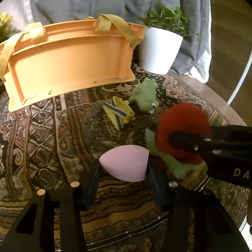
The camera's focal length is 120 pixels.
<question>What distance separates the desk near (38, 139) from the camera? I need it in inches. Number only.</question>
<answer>5.3</answer>
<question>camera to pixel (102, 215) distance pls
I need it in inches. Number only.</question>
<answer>3.6</answer>
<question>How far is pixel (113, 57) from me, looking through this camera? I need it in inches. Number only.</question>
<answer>8.3</answer>
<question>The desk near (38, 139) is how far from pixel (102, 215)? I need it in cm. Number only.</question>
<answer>13.1</answer>
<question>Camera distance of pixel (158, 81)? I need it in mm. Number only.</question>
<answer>315</answer>
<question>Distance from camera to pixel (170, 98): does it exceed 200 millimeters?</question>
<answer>yes</answer>
